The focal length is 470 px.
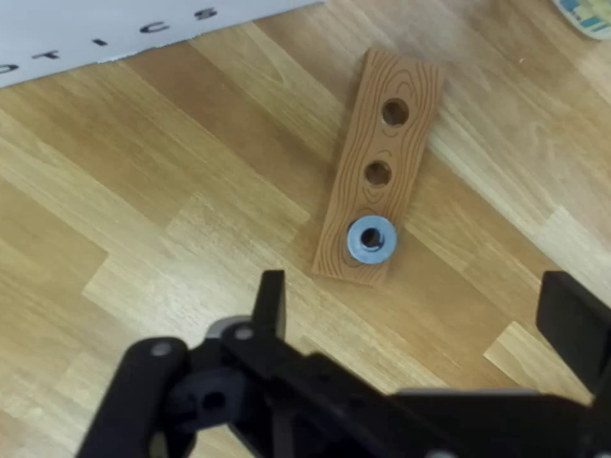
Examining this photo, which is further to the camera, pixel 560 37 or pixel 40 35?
pixel 560 37

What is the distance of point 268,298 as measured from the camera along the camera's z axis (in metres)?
0.135

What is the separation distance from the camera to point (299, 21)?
8.80 inches

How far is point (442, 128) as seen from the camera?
0.780ft

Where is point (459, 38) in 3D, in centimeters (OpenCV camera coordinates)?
(7.6, -9.5, 22.9)

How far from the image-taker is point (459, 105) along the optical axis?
236 mm

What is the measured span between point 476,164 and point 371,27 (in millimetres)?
88

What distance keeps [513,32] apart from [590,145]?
0.074 metres

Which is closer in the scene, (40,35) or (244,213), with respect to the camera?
(40,35)

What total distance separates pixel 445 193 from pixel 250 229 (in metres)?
0.105

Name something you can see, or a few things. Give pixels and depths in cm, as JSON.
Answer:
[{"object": "nut", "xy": [358, 242], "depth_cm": 24.0}, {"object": "wooden block", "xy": [387, 143], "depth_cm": 23.2}]

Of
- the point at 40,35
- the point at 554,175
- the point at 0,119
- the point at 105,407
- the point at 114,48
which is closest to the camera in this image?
the point at 105,407

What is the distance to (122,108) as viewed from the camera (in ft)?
0.748

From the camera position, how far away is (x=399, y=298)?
257 millimetres

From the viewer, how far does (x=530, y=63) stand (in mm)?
233

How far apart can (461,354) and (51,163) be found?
9.45 inches

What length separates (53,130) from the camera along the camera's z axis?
0.229 meters

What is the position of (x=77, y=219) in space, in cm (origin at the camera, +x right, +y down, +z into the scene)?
(-11.3, -0.5, 23.8)
